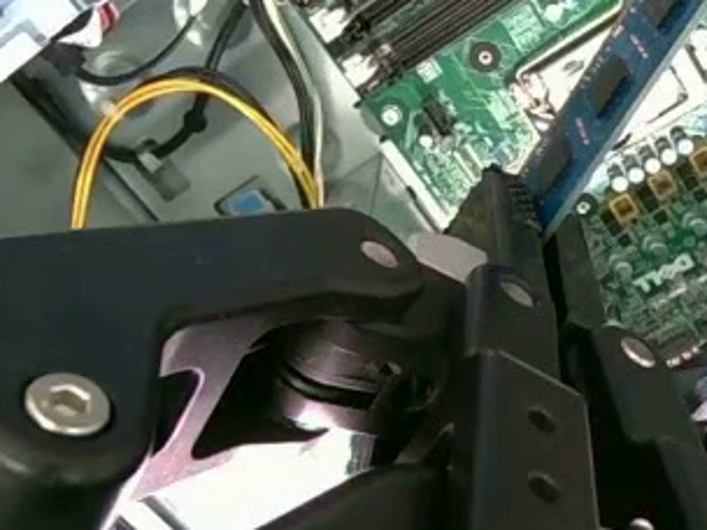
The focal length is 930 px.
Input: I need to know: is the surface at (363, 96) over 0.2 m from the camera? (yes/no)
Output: yes
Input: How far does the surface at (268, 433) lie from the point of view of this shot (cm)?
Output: 11.1 cm
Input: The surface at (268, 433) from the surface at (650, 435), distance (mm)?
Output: 45 mm
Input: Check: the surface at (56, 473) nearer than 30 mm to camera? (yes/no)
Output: no
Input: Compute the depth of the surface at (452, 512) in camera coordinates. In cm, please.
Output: 8.2 cm
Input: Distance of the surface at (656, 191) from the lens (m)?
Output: 0.360 m
